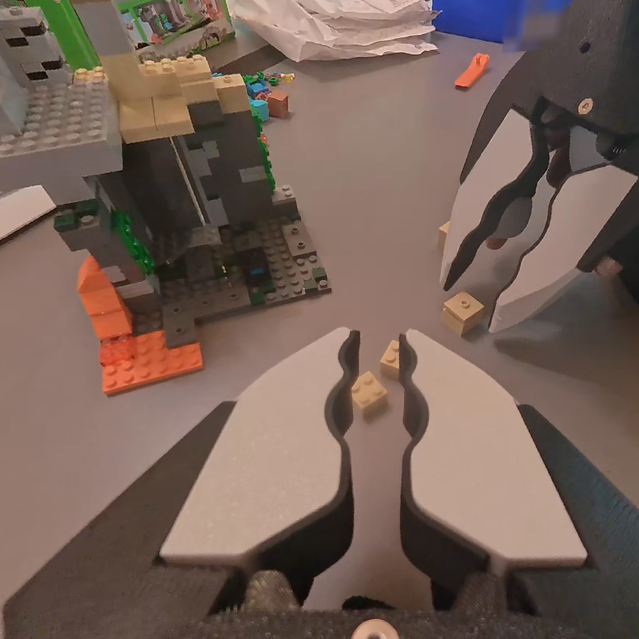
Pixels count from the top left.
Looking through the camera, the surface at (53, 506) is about 18.8cm away.
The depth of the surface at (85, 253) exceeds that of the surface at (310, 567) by 24.0cm.
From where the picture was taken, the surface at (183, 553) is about 6.3cm away.
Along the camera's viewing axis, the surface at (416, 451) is 7.7cm out.
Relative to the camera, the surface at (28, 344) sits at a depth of 25.6cm.
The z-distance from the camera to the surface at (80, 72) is 24.1cm.
